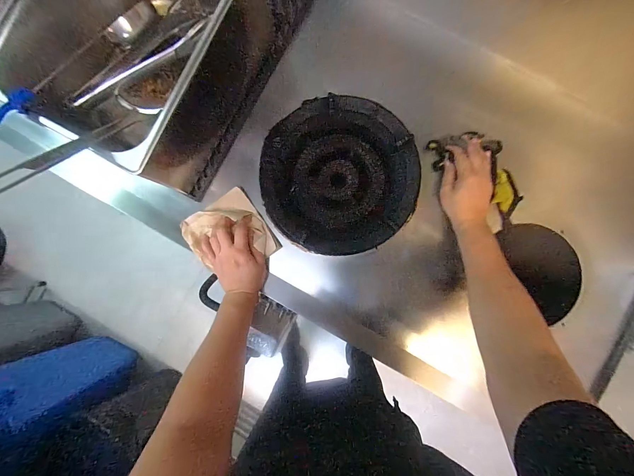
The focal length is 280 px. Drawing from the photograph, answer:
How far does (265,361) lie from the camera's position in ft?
3.876

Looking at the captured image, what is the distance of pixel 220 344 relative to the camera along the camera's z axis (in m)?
0.380

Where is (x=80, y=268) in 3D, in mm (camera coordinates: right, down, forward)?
(-1212, 159, 1432)

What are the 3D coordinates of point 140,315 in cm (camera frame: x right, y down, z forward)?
(-90.8, 40.1, 144.2)

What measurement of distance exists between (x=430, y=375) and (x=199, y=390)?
0.362 metres

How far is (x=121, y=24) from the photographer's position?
0.433 metres

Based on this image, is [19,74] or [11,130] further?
[11,130]

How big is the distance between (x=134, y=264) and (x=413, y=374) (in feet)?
4.925

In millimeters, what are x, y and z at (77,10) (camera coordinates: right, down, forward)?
(-371, -353, 433)

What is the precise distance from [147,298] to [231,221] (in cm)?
128.2

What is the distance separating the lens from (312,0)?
532 mm

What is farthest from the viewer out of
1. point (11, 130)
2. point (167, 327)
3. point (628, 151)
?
point (167, 327)

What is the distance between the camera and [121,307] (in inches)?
56.43

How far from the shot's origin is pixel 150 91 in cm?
48.2

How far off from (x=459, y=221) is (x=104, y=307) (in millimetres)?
1665

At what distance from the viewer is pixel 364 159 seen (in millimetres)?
530

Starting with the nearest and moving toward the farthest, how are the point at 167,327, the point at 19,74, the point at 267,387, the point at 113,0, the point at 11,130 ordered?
the point at 19,74 < the point at 113,0 < the point at 11,130 < the point at 267,387 < the point at 167,327

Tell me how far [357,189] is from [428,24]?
402mm

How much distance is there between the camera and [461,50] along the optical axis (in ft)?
1.858

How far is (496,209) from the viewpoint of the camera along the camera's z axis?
0.491 m

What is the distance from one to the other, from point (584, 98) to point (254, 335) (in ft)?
3.648

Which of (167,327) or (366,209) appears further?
(167,327)

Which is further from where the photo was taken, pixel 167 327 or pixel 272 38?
pixel 167 327
